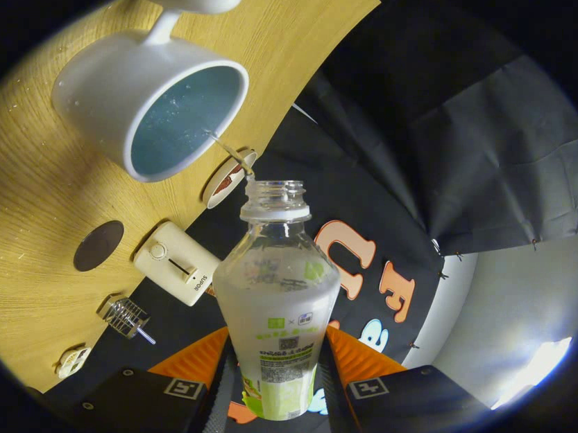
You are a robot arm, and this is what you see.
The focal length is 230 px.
further back: the bottle at <277, 299> or the dark coaster at <98, 245> = dark coaster
further back: the cup at <148, 105> or the spot at pixel <443, 319> = spot at pixel <443, 319>
further back: the spot at pixel <376, 277> or the spot at pixel <344, 92> = spot at pixel <376, 277>
further back: the spot at pixel <338, 309> or the spot at pixel <384, 377> = spot at pixel <338, 309>
further back: the spot at pixel <386, 330> or the spot at pixel <440, 120> = spot at pixel <386, 330>
distance from the cup at <148, 105> to the spot at pixel <443, 319> (centimetres) = 203.6
Euclidean the bottle at <277, 299>–the spot at pixel <376, 277> (centimetres) = 92.5
